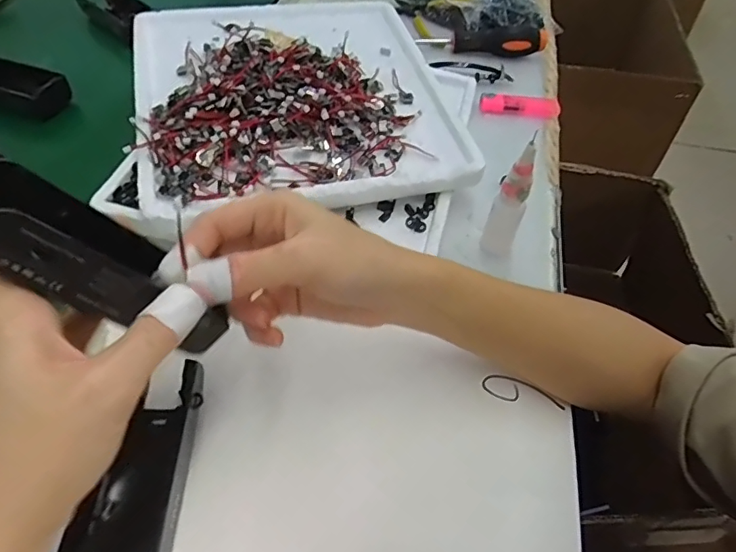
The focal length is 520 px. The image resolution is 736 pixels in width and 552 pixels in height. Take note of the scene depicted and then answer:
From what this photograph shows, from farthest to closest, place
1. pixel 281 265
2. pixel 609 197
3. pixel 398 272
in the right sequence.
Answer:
1. pixel 609 197
2. pixel 398 272
3. pixel 281 265

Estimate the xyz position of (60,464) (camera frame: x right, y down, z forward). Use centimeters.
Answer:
(-9.8, 6.0, 17.3)

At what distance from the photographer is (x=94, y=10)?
1.972 ft

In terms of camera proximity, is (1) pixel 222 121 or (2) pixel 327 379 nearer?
(2) pixel 327 379

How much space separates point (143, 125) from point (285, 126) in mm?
106

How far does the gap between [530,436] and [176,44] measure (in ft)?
1.460

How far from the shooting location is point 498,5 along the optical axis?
0.591 m

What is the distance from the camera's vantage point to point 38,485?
0.169 metres

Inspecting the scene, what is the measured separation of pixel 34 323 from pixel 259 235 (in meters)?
0.102

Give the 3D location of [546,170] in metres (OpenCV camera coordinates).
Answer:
(0.166, -0.098, 0.472)

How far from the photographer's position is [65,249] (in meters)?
0.193

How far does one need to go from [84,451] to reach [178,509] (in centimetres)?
11.4

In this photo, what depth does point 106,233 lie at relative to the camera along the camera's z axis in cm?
23.0

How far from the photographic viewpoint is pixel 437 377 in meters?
0.333

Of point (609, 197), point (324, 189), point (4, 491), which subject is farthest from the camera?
point (609, 197)

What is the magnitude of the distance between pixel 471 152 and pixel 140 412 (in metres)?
0.297

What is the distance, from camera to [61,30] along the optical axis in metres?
0.625

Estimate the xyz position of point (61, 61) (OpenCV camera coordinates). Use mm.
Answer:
(-323, -228, 573)

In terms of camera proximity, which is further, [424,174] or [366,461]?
[424,174]

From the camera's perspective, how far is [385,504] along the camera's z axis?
0.296 m

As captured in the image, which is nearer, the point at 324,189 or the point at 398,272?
the point at 398,272

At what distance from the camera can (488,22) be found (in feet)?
1.925

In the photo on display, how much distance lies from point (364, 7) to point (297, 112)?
0.205 m
